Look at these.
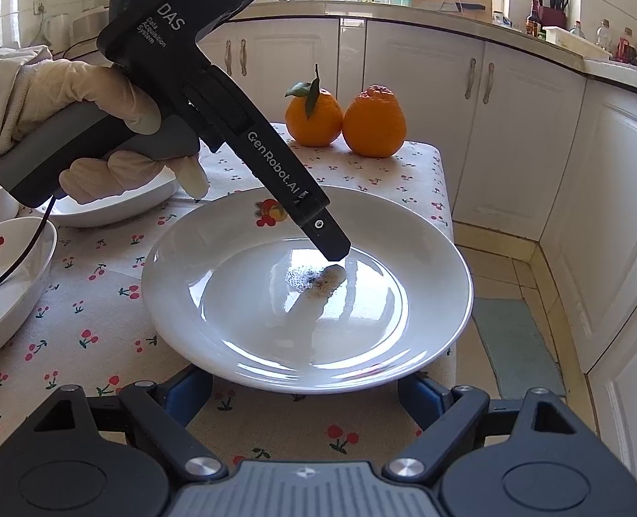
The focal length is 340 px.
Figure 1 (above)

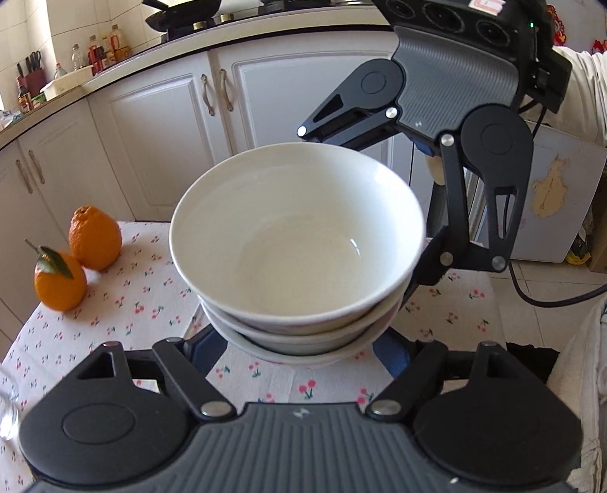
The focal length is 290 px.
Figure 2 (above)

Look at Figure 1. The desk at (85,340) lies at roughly 17 cm from the camera.
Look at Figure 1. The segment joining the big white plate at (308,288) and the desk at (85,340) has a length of 14 cm.
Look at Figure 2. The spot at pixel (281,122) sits 82 cm from the camera.
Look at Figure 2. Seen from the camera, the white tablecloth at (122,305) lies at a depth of 29 cm.
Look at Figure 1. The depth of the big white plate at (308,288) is 18 cm.
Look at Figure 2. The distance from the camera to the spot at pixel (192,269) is 11 cm.
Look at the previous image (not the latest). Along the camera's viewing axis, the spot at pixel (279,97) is 114 cm out.
